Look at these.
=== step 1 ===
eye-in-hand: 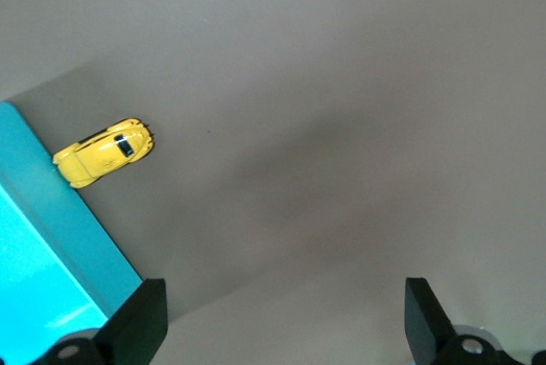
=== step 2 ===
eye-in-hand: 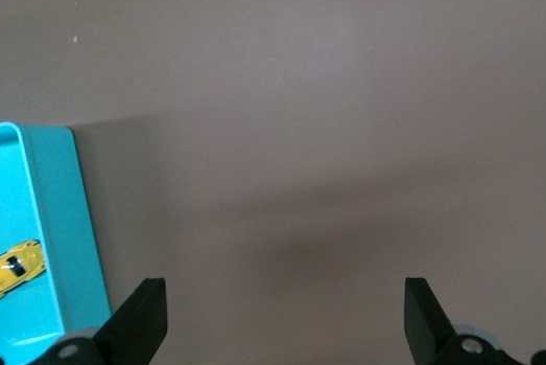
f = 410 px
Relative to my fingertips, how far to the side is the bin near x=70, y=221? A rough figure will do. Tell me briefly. Maybe 11 inches to the left.
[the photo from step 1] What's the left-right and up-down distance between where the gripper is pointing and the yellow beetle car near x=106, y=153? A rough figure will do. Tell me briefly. Shift 9 inches to the left and 1 inch up.
